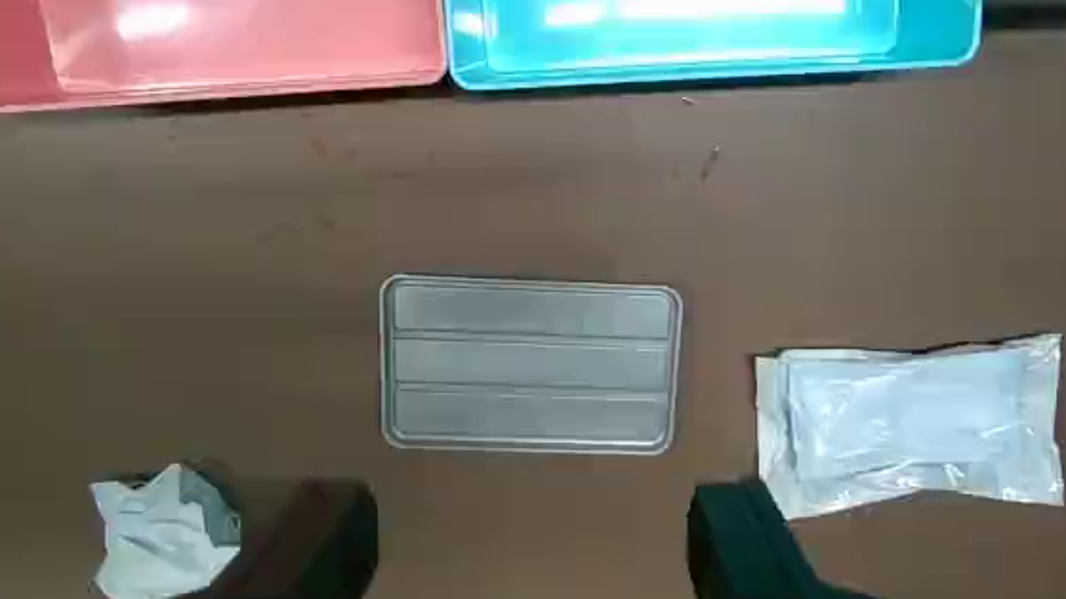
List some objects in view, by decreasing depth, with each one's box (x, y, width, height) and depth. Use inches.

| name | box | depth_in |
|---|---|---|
| gray plastic tray | [381, 275, 302, 179] | 23.4 |
| white plastic packet | [755, 334, 309, 185] | 23.0 |

